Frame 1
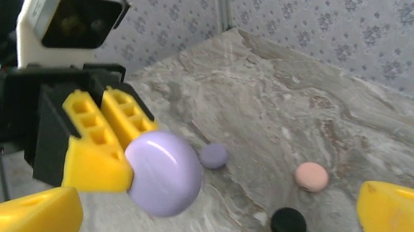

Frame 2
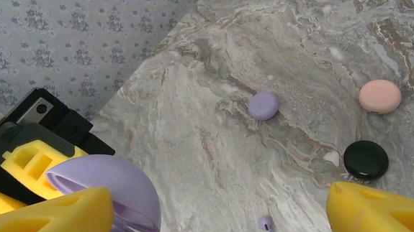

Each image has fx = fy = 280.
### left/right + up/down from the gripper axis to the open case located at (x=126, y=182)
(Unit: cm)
3.2 left and 0.2 up

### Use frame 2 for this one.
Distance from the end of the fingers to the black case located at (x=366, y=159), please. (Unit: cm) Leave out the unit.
30.1

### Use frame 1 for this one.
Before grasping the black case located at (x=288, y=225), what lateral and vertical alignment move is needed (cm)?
9.6 right and 25.7 down

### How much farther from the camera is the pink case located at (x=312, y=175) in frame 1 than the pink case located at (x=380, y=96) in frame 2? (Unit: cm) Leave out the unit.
7.0

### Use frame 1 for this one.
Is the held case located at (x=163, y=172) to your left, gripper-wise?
Yep

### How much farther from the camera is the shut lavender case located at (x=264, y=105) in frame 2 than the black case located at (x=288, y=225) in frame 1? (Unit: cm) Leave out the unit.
6.9

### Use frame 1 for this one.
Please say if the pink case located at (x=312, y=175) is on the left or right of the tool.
right

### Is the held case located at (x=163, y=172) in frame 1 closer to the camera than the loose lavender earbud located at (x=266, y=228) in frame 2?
Yep

